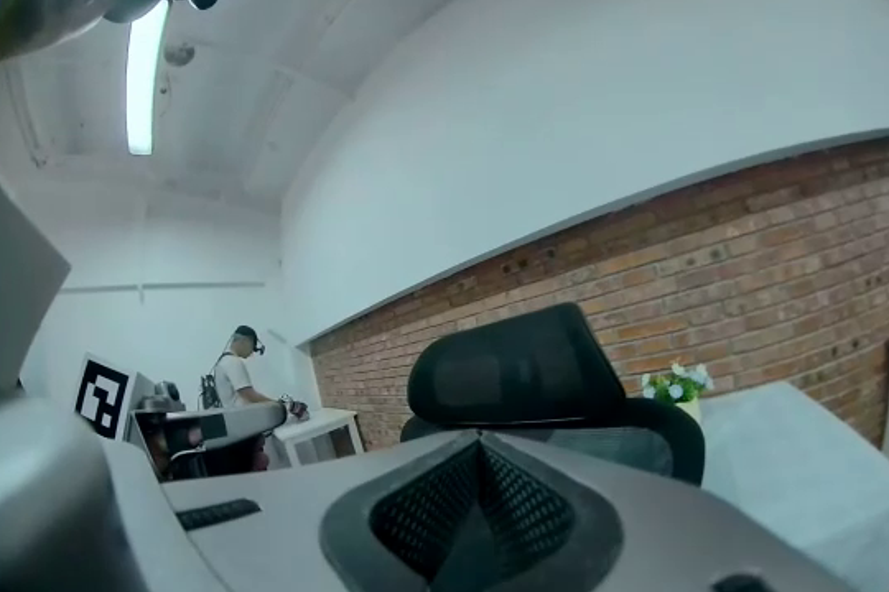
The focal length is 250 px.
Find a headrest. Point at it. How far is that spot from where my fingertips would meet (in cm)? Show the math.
Where the fingertips would meet: pixel (462, 433), depth ≈ 10.7 cm
Headrest: pixel (532, 367), depth ≈ 32.3 cm
Forward = object depth - fingertip depth = 32.3 - 10.7 = 21.6 cm
Right of the fingertips ≈ 7.9 cm
Down from the fingertips ≈ 1.5 cm
Total distance = sqrt(forward^2 + right^2 + down^2) = sqrt(21.6^2 + 7.9^2 + 1.5^2) = 23.0 cm
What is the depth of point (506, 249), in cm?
85.7
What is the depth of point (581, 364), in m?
0.283
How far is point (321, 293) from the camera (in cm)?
161.7
